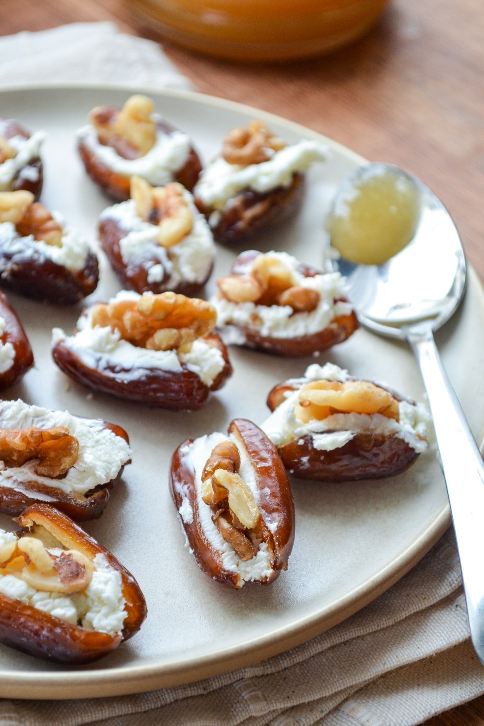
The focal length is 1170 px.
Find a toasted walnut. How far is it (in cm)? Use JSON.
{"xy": [157, 320], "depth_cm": 28.8}
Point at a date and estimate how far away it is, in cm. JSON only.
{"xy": [235, 504], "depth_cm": 25.6}
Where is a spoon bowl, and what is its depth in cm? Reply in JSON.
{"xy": [410, 272], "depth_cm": 32.5}
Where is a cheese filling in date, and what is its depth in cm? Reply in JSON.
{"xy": [133, 355], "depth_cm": 28.8}
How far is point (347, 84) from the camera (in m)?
0.405
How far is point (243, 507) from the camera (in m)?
0.256
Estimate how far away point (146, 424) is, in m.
0.294
